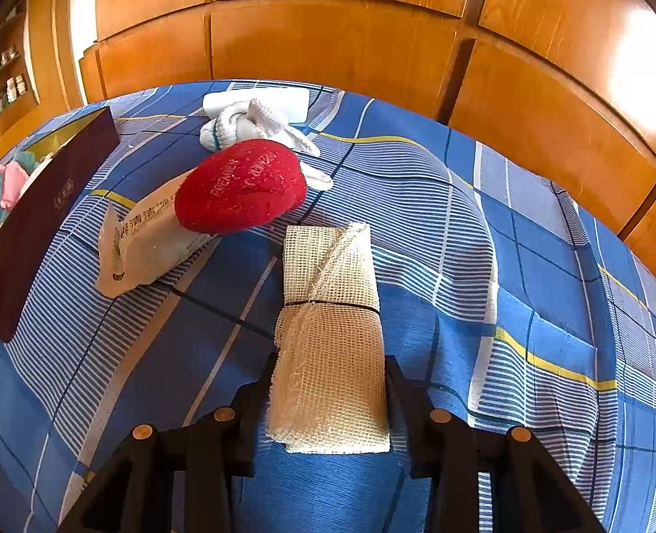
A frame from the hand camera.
How far into the scene is pixel <486, 337>, counting from the camera? -> 5 in
Can you tell me whether pixel <192, 461> or pixel <318, 383> is closer to the camera? -> pixel <192, 461>
Next: pixel <312, 75> or pixel <424, 505>, which is closer to the camera? -> pixel <424, 505>
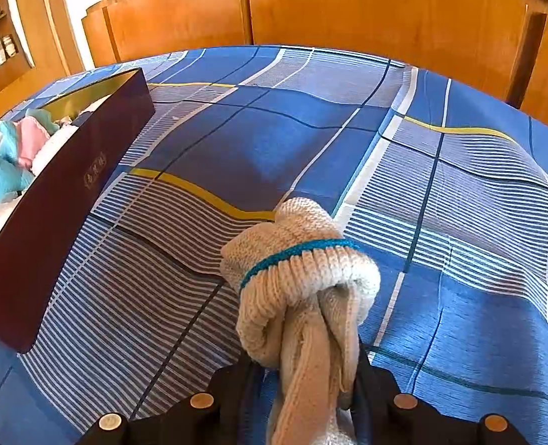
How far into the scene is pixel <501, 144>, counting from the camera? -> 7 in
Can you tell me whether pixel <183, 111> or pixel <247, 133> is closer to the camera? -> pixel <247, 133>
Next: pixel <70, 410> or pixel <123, 98>, which is closer to the camera? -> pixel <70, 410>
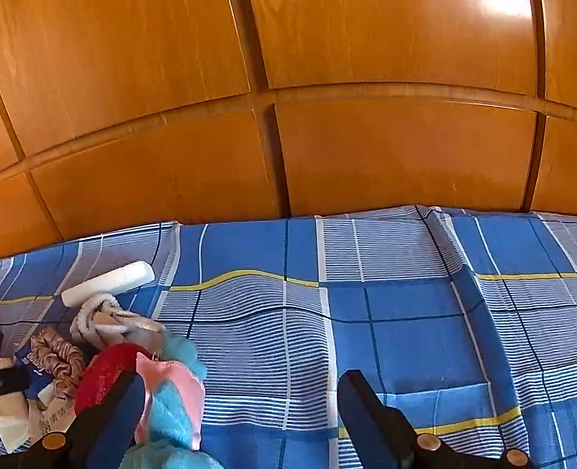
How far into the scene is pixel <129, 114>, counting from the camera? -> 15 in
Can you tell me whether pixel <23, 96> or pixel <26, 35> is closer to the camera? -> pixel <26, 35>
Next: pixel <319, 420> or pixel <503, 203>, which is closer to the camera? -> pixel <319, 420>
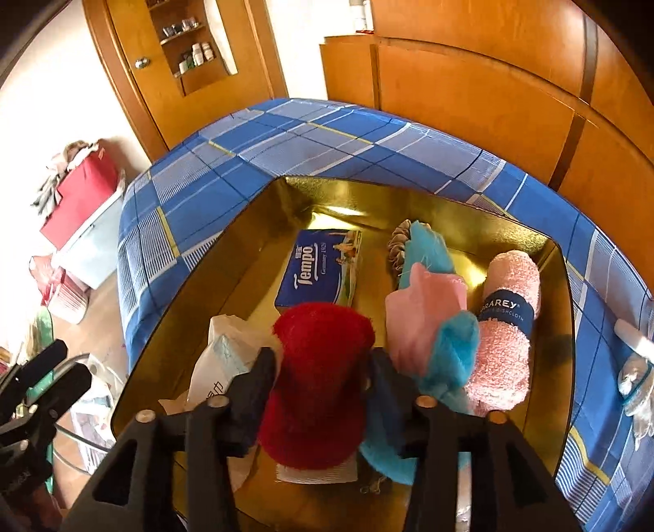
How far into the scene is pixel <337, 498>, counting from the camera? -> 5 in
Can you tell me whether pixel <433, 109> or pixel <143, 163> is closer to the camera? -> pixel <433, 109>
Next: pixel <427, 252> or pixel <201, 294>, which is closer to the camera? -> pixel <427, 252>
